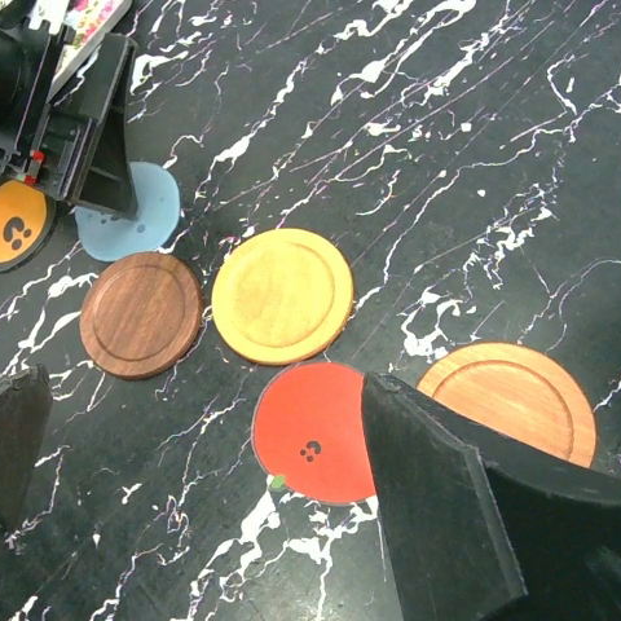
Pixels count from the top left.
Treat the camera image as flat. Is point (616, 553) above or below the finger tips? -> below
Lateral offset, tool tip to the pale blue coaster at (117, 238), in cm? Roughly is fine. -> left: 7 centimeters
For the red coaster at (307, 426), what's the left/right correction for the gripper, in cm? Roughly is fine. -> right: 5 centimeters
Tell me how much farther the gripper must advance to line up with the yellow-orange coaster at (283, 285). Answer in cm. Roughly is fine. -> ~16 centimeters
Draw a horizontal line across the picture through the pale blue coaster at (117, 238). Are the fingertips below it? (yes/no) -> yes
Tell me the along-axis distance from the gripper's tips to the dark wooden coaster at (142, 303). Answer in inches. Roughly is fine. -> ~7 inches
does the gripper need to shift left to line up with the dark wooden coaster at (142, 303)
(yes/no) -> yes
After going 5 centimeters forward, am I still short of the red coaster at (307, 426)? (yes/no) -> yes
